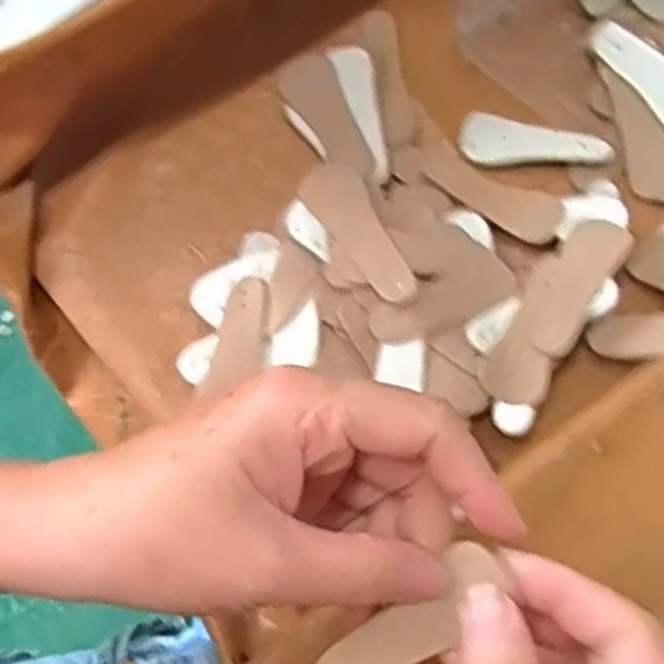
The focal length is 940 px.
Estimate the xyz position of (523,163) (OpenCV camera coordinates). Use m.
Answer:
(0.079, -0.070, 0.388)

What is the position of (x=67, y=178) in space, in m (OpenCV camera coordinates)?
(-0.107, -0.062, 0.379)

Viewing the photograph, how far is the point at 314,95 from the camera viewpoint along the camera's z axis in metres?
0.395

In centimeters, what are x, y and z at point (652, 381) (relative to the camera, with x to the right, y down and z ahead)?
(11.9, 1.8, 34.9)

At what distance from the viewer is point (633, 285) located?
14.79 inches

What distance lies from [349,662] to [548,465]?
11.5 centimetres

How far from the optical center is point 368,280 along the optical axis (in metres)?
0.344

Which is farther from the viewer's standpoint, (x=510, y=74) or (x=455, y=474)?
(x=510, y=74)

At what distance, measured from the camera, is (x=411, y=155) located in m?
0.387

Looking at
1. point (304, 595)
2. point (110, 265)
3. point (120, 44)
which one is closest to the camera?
point (304, 595)

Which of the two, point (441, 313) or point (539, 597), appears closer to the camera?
point (539, 597)

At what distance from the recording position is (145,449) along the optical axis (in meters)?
0.244

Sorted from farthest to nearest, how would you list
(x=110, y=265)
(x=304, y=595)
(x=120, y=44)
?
(x=110, y=265) → (x=120, y=44) → (x=304, y=595)

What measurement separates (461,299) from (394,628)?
0.437 feet

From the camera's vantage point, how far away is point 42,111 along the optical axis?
13.39 inches

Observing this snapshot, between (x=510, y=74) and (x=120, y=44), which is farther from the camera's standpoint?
(x=510, y=74)

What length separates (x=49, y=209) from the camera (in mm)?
375

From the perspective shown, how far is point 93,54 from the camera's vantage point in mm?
332

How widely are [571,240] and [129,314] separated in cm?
17.7

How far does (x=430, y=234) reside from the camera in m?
0.362

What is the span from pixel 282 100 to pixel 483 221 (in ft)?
0.326

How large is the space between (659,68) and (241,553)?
0.880ft

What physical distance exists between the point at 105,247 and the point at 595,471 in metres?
0.207
